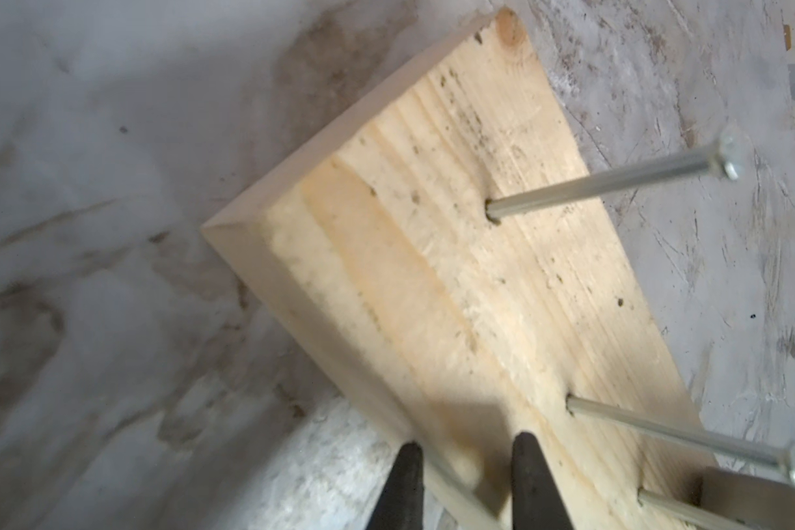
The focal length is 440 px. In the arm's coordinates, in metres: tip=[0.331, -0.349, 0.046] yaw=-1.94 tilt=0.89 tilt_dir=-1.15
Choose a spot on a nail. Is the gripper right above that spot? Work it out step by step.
Nail: pixel (673, 508)
Where the gripper would land: (451, 465)
Offset right in the picture ≈ 0.077 m
Offset up in the picture ≈ -0.028 m
Picture right, in the arm's axes = (cos(yaw), sin(yaw)) = (cos(-1.94), sin(-1.94)) = (-0.361, -0.933)
Picture up, in the arm's axes = (-sin(yaw), cos(yaw)) = (0.933, -0.361)
Move = offset right · picture right + offset up · picture up = 0.077 · (-0.361, -0.933) + (-0.028) · (0.933, -0.361) = (-0.054, -0.062) m
Goal = tip + move = (0.331, -0.349) + (-0.054, -0.062) = (0.277, -0.411) m
Distance to move = √((-0.054)² + (-0.062)²) = 0.082 m
Lined up (within 0.02 m)? 0.082 ≥ 0.02, so no
